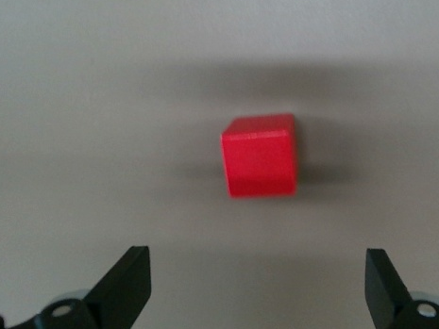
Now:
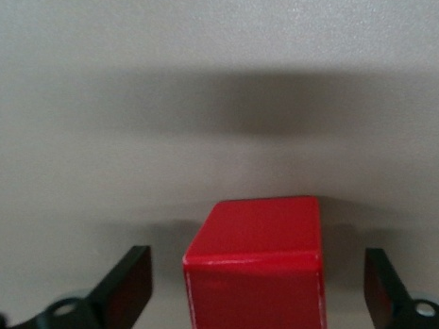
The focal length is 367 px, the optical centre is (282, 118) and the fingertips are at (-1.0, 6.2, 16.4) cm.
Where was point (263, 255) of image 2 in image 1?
[262, 134]
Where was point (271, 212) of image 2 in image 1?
[267, 120]
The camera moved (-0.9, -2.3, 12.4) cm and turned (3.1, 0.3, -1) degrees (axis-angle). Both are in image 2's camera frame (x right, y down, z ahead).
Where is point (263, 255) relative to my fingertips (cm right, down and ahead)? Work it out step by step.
Match in image 1: (262, 134)
Lens distortion: small
With the camera's turn undone = (262, 134) rotated by (-3.1, -0.3, 1) degrees = (260, 154)
Shift in y = 154 − 255 = -101 px
Pixels from centre = 154 − 118 = 36 px
Depth = (focal length × move down − pixels from centre × move ahead) / shift = (367 × (-2.3) − 36 × 12.4) / (-101) = (-844.1 − 446.4) / (-101) = -1290.5 / (-101) = 12.8 cm
Right of the camera = (x − centre x) × depth / focal length = (263 − 282) × 12.8 / 367 = -0.7 cm
Down from the camera = (y − centre y) × depth / focal length = (255 − 118) × 12.8 / 367 = 4.8 cm
From the fingertips = (right, down, depth) − fingertips = (-0.7, 4.8, 12.8) − (-1.0, 6.2, 16.4) = (0.3, -1.4, -3.6) cm
Between the fingers? maybe
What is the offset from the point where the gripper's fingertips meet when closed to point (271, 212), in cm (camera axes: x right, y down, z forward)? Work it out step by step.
Match in image 1: (267, 120)
Lens distortion: small
With the camera's turn undone = (267, 120) rotated by (-3.1, -0.3, 1) degrees = (265, 140)
Shift in y = 140 − 212 = -72 px
Pixels from centre = 140 − 118 = 22 px
Depth = (focal length × move down − pixels from centre × move ahead) / shift = (367 × (-2.3) − 22 × 12.4) / (-72) = (-844.1 − 272.8) / (-72) = -1116.9 / (-72) = 15.5 cm
Right of the camera = (x − centre x) × depth / focal length = (271 − 282) × 15.5 / 367 = -0.5 cm
Down from the camera = (y − centre y) × depth / focal length = (212 − 118) × 15.5 / 367 = 4.0 cm
From the fingertips = (right, down, depth) − fingertips = (-0.5, 4.0, 15.5) − (-1.0, 6.2, 16.4) = (0.5, -2.2, -0.9) cm
Between the fingers? no
